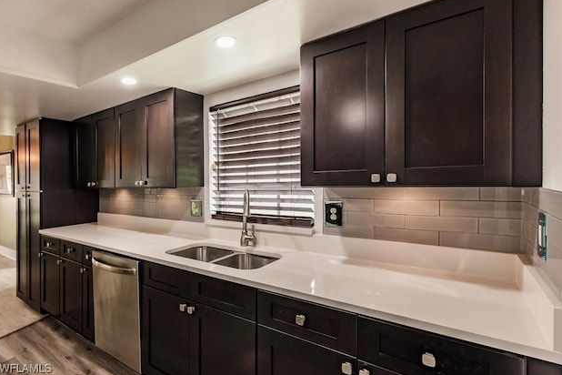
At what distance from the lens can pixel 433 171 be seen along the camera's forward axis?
1.23 m

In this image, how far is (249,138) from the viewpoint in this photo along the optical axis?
2.34 metres

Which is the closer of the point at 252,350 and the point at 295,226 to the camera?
the point at 252,350

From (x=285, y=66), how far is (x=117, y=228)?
8.37 feet

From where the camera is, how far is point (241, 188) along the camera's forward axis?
2423 millimetres

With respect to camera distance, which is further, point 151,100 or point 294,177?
point 151,100

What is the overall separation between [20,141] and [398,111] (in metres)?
4.29

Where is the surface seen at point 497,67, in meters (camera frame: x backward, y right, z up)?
(-1.10, 0.80, 0.44)

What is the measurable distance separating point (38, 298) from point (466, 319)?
158 inches

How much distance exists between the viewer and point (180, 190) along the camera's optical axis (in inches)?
110

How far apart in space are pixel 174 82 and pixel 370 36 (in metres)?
1.49

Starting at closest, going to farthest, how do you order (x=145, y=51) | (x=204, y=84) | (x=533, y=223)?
(x=533, y=223), (x=145, y=51), (x=204, y=84)

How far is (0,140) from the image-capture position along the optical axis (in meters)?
5.54

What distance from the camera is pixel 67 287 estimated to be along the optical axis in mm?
2766

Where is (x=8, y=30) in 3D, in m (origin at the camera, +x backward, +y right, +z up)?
(-1.99, -1.84, 1.06)

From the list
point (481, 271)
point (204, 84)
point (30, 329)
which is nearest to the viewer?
point (481, 271)

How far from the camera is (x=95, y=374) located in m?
2.19

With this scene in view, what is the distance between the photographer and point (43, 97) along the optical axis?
2.54 metres

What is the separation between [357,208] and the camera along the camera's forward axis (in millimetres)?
1787

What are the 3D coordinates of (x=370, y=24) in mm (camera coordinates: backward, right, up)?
(-1368, 414, 755)

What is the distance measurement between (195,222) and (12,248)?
5068mm

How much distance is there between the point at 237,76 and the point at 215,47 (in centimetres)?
48

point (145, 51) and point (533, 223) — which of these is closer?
point (533, 223)
